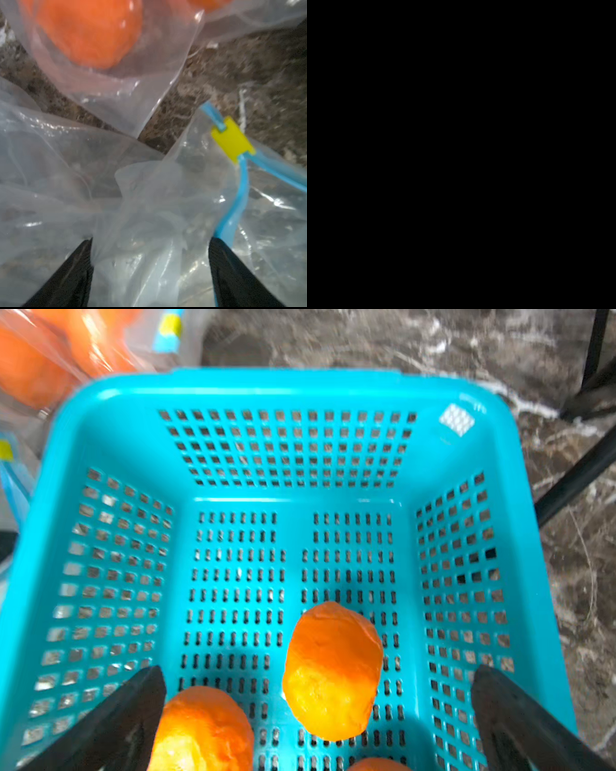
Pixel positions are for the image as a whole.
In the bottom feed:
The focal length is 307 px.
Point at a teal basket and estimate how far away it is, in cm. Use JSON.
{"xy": [285, 378], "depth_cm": 18.1}
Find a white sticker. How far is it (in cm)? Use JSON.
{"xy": [456, 419], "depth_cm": 18.7}
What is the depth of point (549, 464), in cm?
28.8
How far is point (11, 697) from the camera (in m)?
0.134
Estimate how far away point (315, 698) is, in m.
0.168
